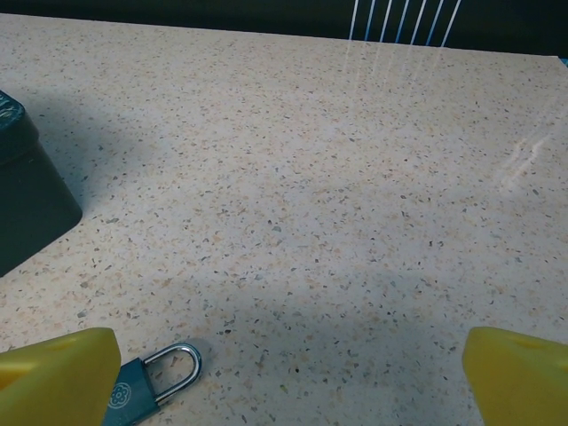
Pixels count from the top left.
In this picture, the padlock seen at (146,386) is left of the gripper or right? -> left
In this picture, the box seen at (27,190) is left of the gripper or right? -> left
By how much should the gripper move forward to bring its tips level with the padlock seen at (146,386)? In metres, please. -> 0.030 metres
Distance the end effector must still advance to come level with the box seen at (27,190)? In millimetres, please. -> 93 millimetres
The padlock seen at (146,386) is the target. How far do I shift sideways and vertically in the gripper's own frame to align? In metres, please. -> left by 0.060 metres / down by 0.056 metres
